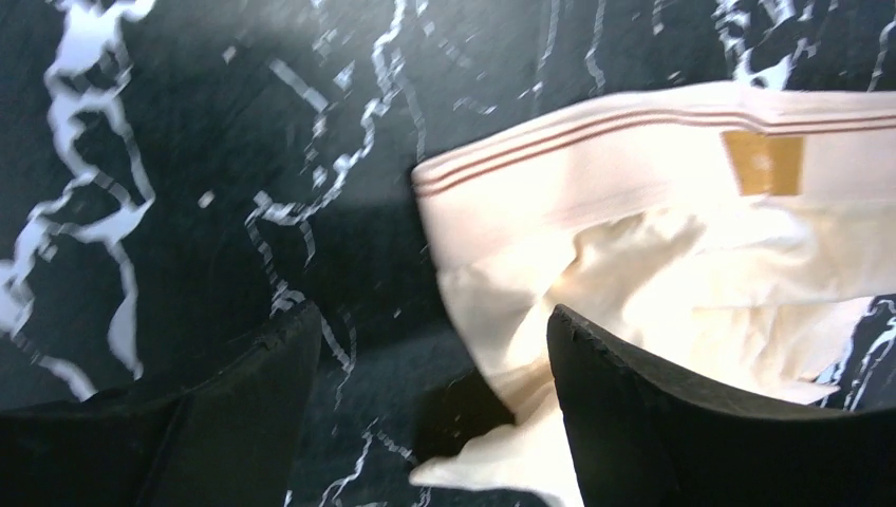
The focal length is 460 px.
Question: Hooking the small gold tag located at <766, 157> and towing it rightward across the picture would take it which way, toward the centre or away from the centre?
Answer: away from the centre

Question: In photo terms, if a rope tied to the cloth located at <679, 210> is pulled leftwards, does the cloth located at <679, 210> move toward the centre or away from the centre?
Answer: toward the centre

